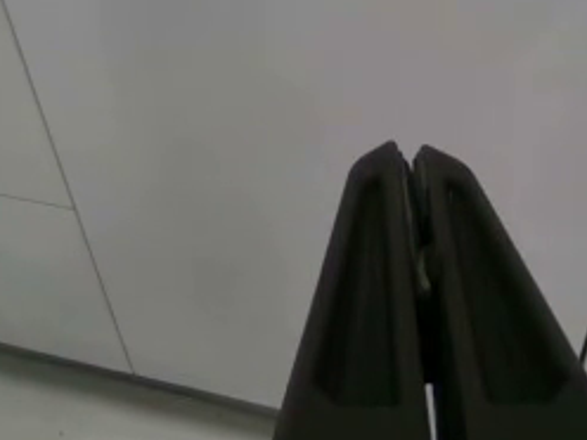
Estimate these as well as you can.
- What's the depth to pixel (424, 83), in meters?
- approx. 0.406 meters
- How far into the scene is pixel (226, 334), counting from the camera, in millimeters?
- approx. 643 millimeters
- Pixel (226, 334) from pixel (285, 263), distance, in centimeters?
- approx. 12.0 centimeters
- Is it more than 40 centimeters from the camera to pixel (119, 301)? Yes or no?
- yes
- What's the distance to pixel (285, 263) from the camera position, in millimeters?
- approx. 552 millimeters
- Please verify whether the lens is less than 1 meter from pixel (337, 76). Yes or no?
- yes
